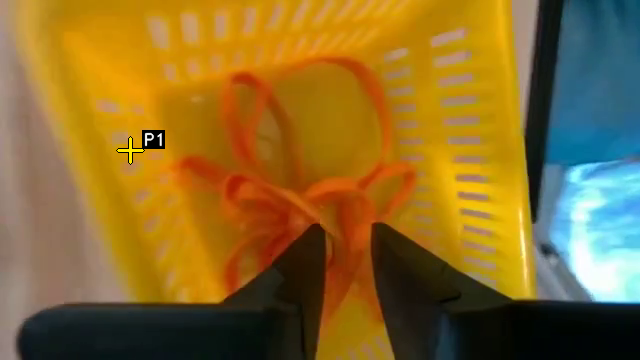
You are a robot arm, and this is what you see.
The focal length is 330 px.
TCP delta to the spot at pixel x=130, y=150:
5.5 cm to the left; 3.6 cm up; 2.3 cm back
